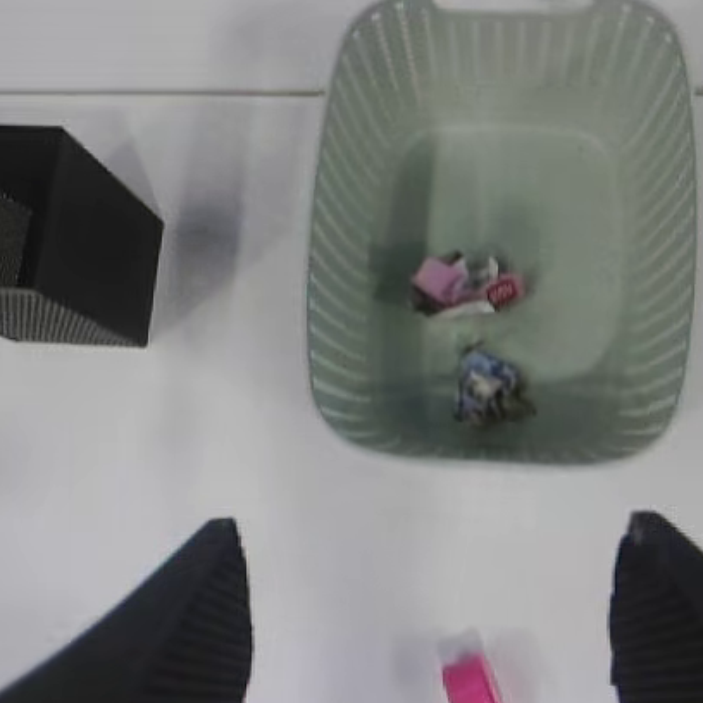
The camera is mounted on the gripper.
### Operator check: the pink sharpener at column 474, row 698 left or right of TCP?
Right.

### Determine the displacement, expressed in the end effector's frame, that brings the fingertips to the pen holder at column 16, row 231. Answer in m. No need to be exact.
The fingertips will meet the pen holder at column 16, row 231 after a gripper-frame move of 0.20 m left, 0.05 m down and 0.33 m forward.

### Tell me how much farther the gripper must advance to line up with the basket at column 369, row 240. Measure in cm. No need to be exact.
I'd say 32 cm.

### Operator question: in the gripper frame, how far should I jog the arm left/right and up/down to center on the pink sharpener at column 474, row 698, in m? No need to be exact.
Move the gripper 0.02 m right and 0.20 m down.

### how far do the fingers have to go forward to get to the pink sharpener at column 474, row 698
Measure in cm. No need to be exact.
Approx. 17 cm.

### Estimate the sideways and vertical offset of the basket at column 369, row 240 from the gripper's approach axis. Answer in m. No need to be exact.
To center the basket at column 369, row 240 on the tool axis, the gripper moves 0.02 m left and 0.05 m down.

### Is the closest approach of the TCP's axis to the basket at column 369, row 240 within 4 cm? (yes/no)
No

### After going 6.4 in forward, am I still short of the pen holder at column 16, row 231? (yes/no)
Yes

